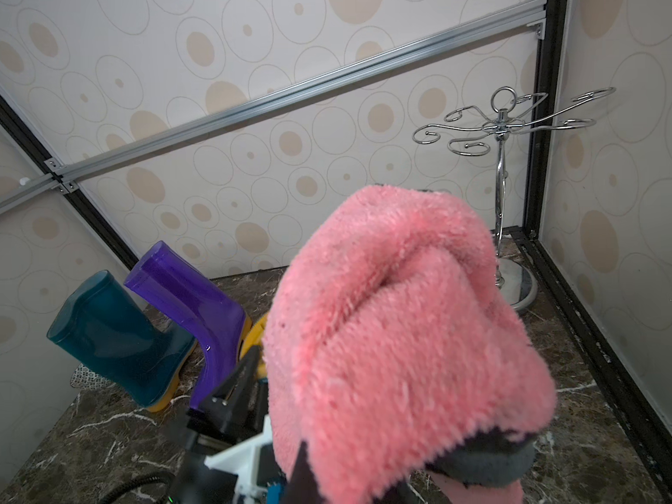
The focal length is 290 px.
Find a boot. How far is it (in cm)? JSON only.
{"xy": [102, 330], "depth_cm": 53.3}
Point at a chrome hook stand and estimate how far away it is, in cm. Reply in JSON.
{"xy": [517, 285], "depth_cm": 57.4}
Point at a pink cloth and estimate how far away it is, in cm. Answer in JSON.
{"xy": [405, 364], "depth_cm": 6.4}
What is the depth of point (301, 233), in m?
0.858
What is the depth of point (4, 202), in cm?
67.9
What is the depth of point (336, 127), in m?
0.672
